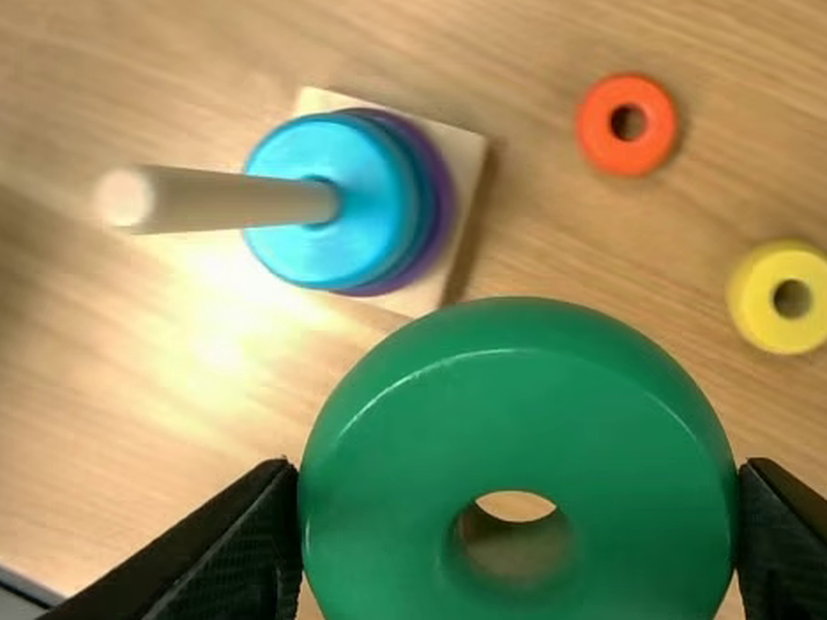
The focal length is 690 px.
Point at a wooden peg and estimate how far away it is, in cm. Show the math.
Pixel: (227, 198)
Edge pixels: (215, 172), (215, 230)
Span in the image = 230 - 172 = 58 px
Physical span: about 1.3 cm
Distance = focal length * physical span / span in the image = 690 * 1.3 / 58 = 15.5 cm
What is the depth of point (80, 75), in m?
0.321
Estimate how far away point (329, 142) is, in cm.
22.9
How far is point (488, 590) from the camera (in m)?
0.088
